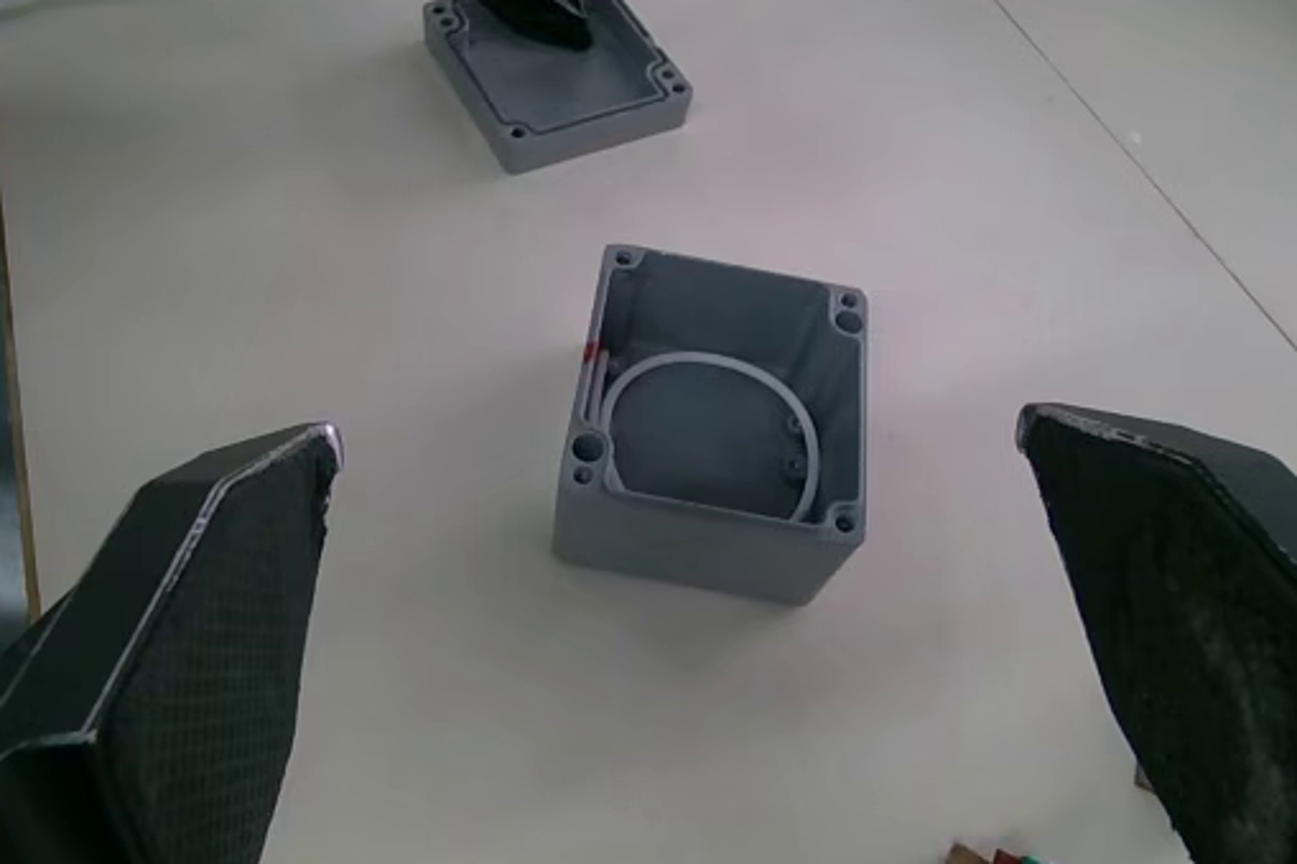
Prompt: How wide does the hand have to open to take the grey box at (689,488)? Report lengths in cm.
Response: 6.8 centimetres.

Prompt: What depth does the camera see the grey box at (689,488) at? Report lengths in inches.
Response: 9.4 inches.

